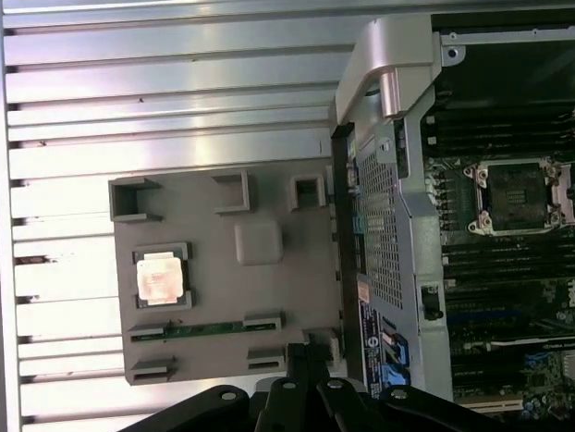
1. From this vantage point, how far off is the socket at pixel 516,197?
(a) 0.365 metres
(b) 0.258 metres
(a)
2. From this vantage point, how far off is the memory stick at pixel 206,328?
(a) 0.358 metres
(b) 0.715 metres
(a)
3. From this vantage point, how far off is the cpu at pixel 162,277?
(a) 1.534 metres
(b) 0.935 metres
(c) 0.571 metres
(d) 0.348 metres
(d)
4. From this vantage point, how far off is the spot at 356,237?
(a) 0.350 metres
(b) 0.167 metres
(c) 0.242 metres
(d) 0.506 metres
(a)
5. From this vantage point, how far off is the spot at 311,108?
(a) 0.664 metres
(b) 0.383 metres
(b)
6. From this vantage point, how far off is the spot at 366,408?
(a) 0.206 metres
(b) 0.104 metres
(b)
